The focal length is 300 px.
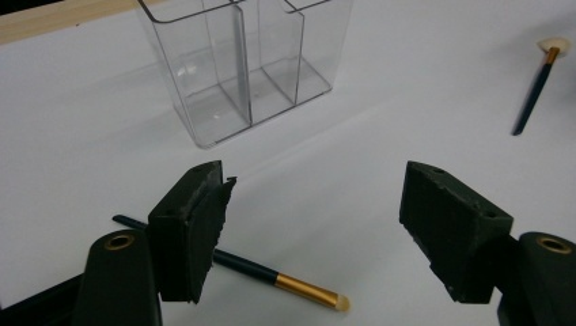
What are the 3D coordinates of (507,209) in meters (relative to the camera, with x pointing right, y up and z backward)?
(0.153, -0.033, -0.201)

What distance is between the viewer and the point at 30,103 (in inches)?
9.16

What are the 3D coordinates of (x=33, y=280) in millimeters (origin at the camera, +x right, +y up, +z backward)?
(-140, -66, -162)

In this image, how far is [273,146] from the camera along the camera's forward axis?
0.727ft

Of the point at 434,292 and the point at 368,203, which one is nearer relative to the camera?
the point at 434,292

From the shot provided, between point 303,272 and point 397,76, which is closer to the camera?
point 303,272

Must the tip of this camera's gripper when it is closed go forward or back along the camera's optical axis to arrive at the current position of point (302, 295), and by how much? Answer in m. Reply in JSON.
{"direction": "forward", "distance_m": 0.050}

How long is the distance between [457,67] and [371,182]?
0.552 ft

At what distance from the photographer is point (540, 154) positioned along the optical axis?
9.05 inches

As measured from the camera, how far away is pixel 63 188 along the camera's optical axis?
0.634 feet

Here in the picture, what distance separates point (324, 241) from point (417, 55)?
21.8cm

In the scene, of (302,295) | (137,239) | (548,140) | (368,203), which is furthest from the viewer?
(548,140)

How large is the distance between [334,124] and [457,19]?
22.3cm

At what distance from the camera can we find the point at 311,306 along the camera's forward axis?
0.162 meters

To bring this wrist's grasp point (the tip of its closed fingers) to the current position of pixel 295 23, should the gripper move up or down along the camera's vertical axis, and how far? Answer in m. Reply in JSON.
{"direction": "up", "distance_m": 0.090}

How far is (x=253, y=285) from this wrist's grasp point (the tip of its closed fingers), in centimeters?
8.8

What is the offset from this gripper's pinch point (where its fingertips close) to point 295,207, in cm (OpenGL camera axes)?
(-0.5, -2.3, -8.2)

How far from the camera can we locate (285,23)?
17.1 centimetres

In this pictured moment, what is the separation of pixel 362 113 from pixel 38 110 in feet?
0.847

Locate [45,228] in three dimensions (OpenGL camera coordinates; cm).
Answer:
(-14.7, -4.1, -17.8)

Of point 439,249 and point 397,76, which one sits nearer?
point 439,249

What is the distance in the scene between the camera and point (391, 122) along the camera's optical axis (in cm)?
24.0

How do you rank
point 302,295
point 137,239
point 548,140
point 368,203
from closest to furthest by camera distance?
point 137,239 → point 302,295 → point 368,203 → point 548,140

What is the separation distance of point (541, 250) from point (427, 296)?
125mm

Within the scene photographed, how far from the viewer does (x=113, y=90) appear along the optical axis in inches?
9.64

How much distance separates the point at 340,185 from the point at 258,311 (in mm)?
96

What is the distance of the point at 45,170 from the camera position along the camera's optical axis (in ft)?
0.657
